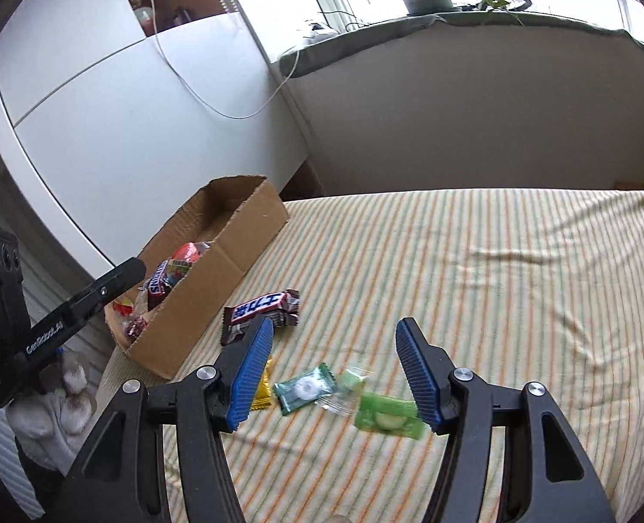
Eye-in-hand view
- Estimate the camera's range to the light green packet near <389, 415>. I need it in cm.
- It's 14.4 cm away.
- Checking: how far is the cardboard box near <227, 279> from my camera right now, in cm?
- That's 27.4 cm.
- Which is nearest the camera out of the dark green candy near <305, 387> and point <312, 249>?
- The dark green candy near <305, 387> sits closer.
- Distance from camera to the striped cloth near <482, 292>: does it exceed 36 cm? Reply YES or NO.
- NO
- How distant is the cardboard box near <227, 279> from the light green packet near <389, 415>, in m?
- Close to 0.208 m.
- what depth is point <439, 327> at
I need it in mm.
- 172 mm, roughly.
